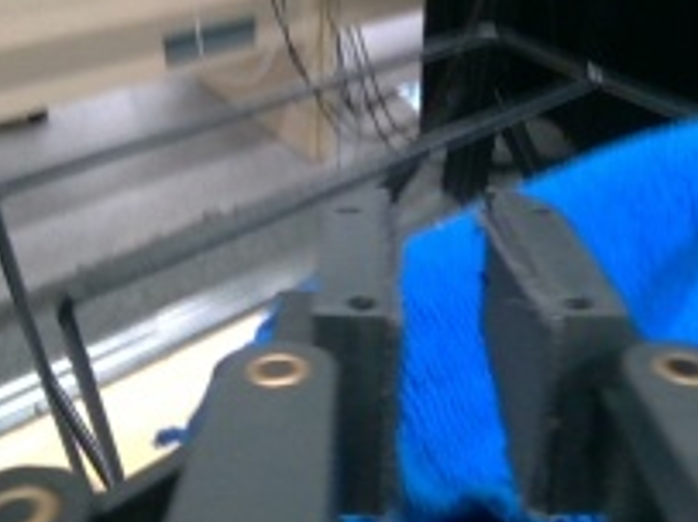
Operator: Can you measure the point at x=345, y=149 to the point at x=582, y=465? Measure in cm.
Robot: 177.3 cm
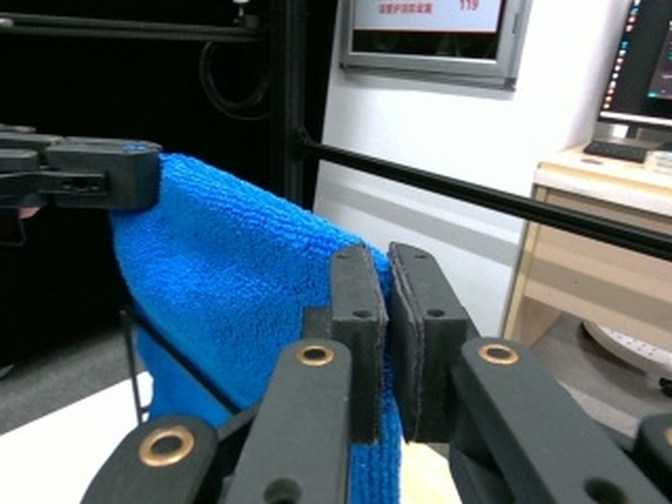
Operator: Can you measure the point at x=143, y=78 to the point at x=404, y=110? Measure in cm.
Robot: 77.0 cm
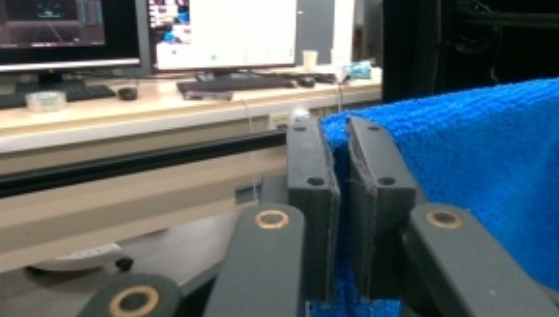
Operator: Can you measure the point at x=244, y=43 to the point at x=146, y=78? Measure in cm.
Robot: 41.0 cm
